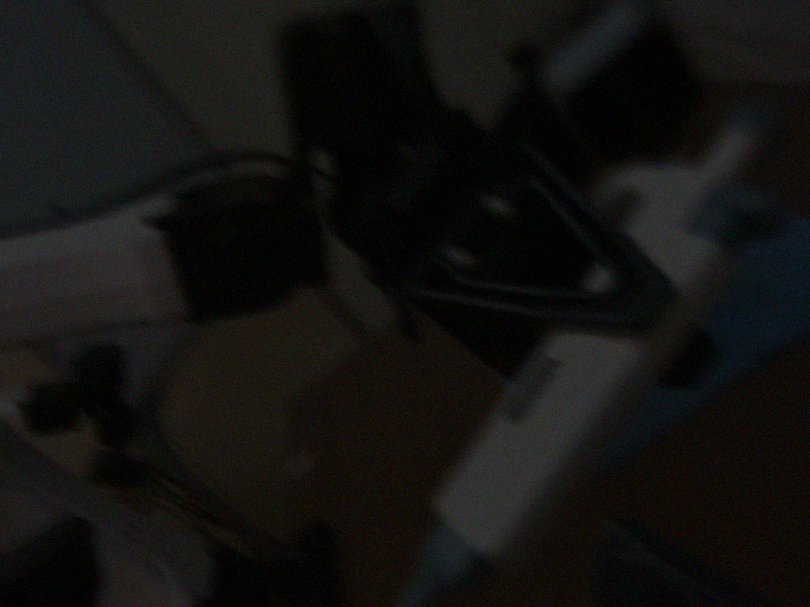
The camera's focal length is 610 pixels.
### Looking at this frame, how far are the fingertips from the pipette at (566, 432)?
About 10.1 centimeters.

